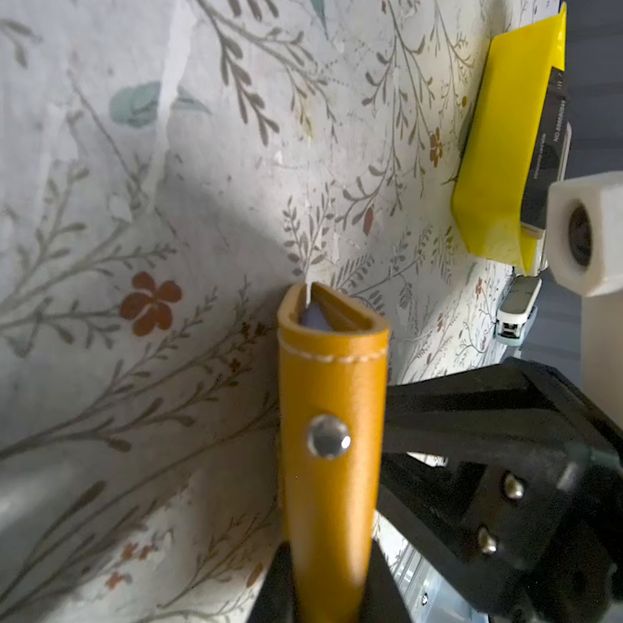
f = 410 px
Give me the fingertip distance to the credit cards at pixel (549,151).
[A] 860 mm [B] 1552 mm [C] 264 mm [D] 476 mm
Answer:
C
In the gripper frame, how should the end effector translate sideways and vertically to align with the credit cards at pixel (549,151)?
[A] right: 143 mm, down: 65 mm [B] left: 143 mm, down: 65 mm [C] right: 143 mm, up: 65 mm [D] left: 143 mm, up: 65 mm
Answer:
C
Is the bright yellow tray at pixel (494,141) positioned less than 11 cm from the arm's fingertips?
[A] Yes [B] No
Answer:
B
